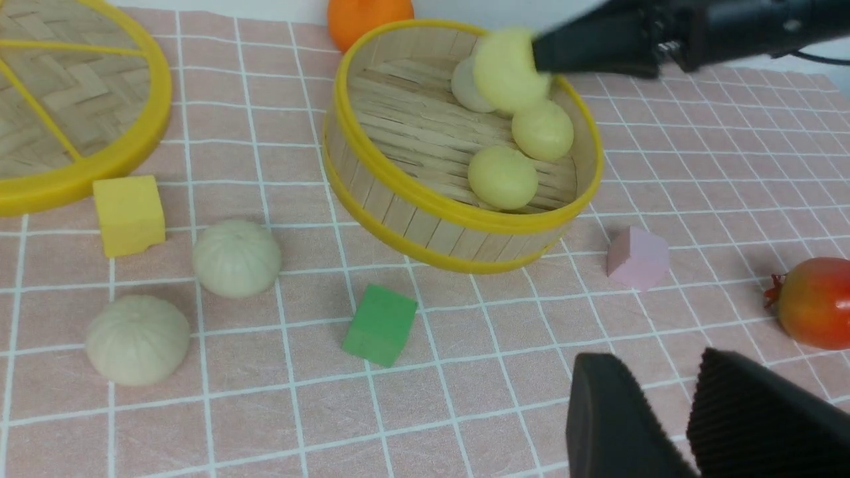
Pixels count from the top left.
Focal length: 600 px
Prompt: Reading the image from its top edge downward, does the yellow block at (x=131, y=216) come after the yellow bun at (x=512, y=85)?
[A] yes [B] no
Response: A

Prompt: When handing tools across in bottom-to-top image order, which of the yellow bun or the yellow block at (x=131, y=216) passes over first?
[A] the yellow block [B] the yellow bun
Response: A

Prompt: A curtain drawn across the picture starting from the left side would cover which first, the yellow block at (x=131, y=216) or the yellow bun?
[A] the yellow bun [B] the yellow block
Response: B

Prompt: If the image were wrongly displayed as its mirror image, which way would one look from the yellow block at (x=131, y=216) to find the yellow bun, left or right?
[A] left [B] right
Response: A

